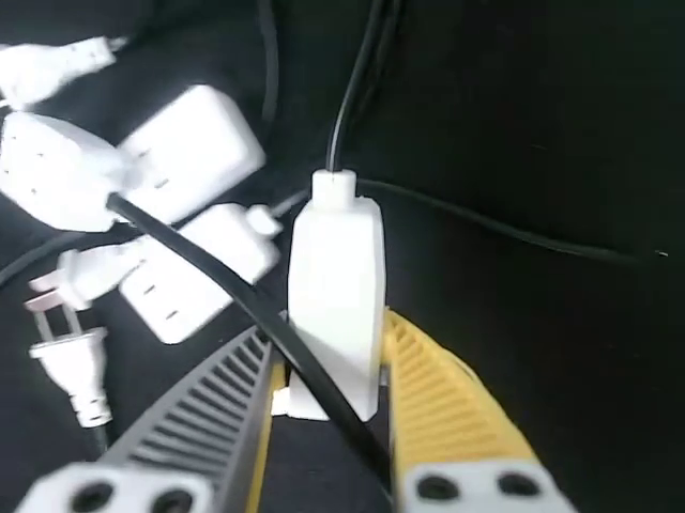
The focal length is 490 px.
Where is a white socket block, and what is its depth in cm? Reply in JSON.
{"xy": [334, 290], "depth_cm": 12.5}
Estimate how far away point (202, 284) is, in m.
0.167
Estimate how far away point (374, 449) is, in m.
0.104
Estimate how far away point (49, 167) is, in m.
0.148
